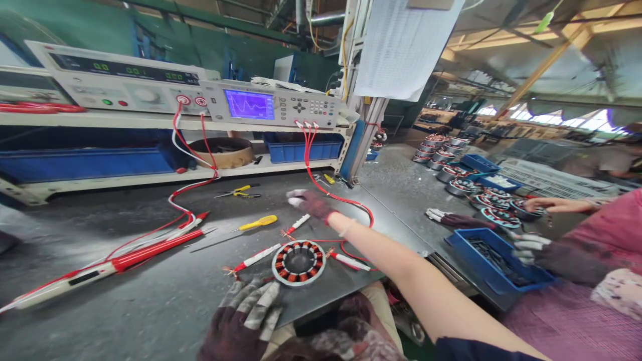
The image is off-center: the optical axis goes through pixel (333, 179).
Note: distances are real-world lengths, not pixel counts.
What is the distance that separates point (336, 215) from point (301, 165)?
1.212 ft

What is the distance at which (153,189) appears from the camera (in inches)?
22.94

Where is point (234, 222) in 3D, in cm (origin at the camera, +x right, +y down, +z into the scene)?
(-31.5, 18.2, 50.0)

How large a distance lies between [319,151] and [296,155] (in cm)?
11.4

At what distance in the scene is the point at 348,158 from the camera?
0.754m

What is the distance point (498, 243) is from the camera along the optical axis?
0.504m

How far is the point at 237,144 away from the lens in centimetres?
69.7

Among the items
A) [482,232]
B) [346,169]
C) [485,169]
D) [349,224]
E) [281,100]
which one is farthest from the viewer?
[485,169]

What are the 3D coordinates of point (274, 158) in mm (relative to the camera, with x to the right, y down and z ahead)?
(-258, -120, 685)

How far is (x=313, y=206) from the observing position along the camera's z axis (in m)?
0.387

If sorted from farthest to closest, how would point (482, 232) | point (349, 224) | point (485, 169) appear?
point (485, 169), point (482, 232), point (349, 224)

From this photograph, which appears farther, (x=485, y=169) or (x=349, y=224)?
(x=485, y=169)

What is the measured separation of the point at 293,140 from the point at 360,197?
1.603 ft

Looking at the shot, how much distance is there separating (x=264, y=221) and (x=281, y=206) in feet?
0.367

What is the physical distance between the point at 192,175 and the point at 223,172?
0.102 m

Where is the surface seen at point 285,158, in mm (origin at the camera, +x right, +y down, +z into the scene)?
(-211, -121, 691)

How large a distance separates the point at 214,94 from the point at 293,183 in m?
0.458

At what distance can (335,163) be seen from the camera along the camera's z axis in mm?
791

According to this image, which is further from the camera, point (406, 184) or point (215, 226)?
point (406, 184)

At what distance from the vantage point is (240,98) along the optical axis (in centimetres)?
45.2

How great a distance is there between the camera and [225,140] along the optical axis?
667 mm

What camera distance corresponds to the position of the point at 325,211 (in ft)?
1.253

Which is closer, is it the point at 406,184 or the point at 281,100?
the point at 281,100
